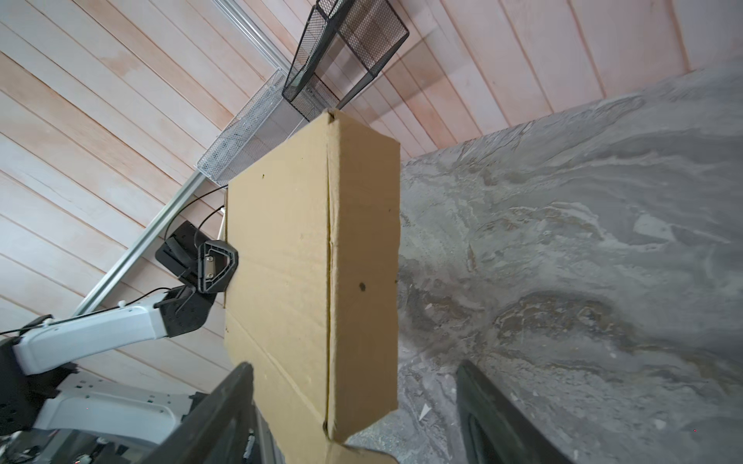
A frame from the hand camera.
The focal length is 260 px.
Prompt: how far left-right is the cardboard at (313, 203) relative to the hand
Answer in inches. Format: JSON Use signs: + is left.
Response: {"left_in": 0.8}

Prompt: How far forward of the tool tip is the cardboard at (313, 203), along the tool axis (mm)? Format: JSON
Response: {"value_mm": 81}

